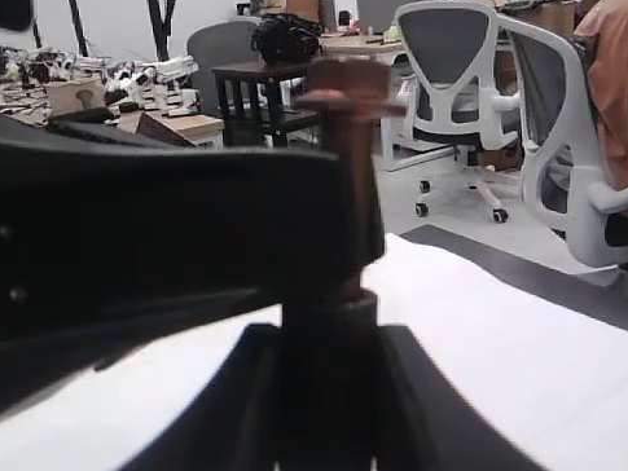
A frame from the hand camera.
Input: How far into the scene is the point at [508, 4], counting from the camera? (Unit: feet) A rough figure will do. Tell me briefly.
Output: 11 feet from the camera.
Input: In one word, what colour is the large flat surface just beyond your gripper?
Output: White
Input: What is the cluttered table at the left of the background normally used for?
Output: Working at and holding things
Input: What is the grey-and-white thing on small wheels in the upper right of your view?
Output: It is an office chair.
Input: Which object has the greater depth, the point at [486, 123] or the spot at pixel [354, 145]? Answer in a sentence.
Output: The point at [486, 123] is the more distant one.
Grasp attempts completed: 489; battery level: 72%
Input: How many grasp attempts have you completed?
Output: 489 grasp attempts
